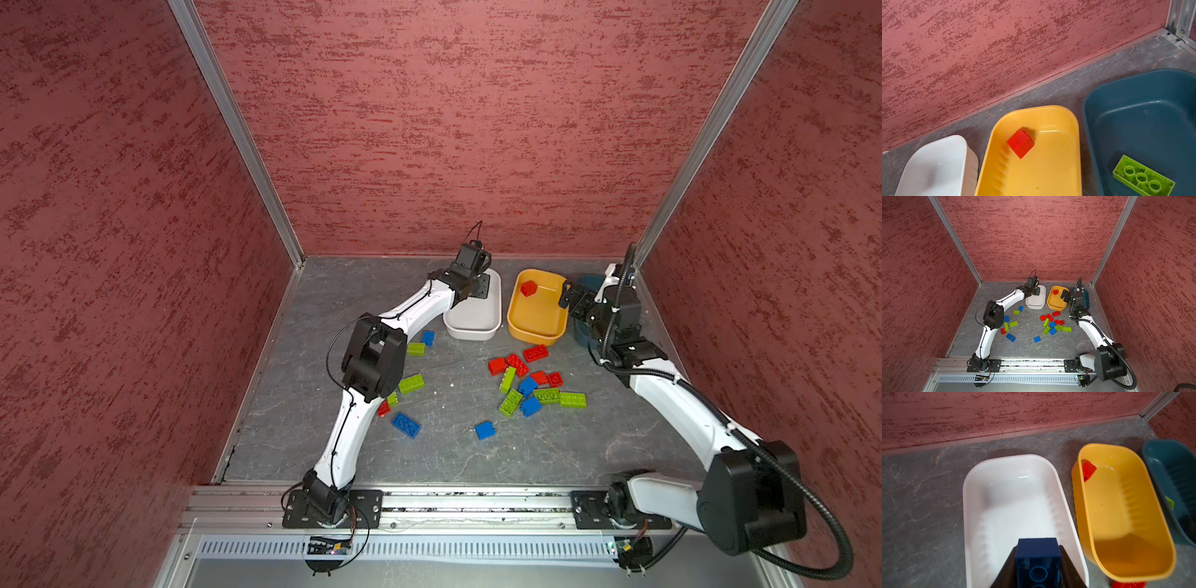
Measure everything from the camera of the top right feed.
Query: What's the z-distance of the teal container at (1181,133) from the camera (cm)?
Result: Approx. 29.8 centimetres
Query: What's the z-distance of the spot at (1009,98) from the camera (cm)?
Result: Approx. 50.3 centimetres
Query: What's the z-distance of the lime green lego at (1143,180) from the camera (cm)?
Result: Approx. 26.1 centimetres
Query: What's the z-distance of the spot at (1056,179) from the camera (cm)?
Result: Approx. 31.0 centimetres
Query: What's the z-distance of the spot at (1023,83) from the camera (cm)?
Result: Approx. 50.1 centimetres
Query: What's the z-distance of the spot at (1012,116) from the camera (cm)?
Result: Approx. 35.4 centimetres
